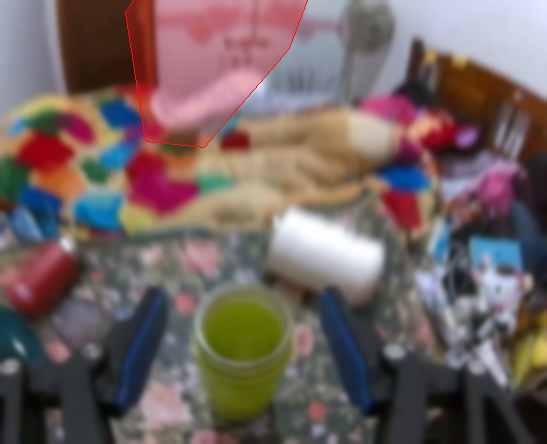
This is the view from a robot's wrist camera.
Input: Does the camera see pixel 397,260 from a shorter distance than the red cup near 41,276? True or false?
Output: False.
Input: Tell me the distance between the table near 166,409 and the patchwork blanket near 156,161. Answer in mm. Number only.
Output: 586
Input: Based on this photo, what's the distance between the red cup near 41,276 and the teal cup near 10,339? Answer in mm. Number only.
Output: 102
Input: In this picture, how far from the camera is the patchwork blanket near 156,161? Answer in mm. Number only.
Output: 689
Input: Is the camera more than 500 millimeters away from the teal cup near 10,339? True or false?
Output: False.
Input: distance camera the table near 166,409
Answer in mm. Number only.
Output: 252
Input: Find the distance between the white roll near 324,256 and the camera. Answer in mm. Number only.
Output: 335
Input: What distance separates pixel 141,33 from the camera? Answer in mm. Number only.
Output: 2046
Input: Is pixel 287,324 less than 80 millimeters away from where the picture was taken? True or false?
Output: False.
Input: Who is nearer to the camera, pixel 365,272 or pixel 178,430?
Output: pixel 178,430
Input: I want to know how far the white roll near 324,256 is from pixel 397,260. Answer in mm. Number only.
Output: 243
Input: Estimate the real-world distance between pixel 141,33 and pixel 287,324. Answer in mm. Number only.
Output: 2778
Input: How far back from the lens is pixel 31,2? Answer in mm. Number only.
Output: 1266
